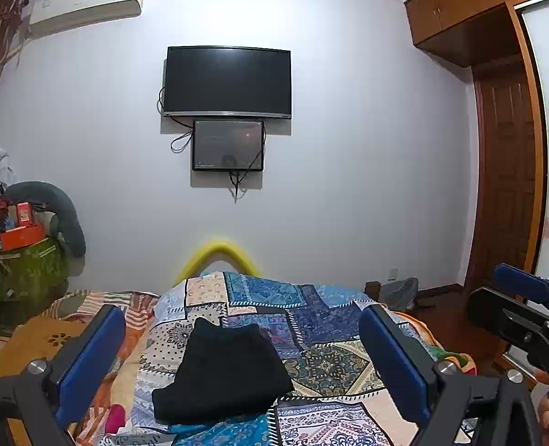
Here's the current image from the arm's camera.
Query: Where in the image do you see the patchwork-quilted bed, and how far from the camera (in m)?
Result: (333, 437), 0.34m
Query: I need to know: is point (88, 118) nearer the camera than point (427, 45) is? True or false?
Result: True
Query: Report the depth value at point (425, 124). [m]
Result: 1.83
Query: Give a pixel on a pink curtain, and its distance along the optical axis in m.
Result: Not in this picture
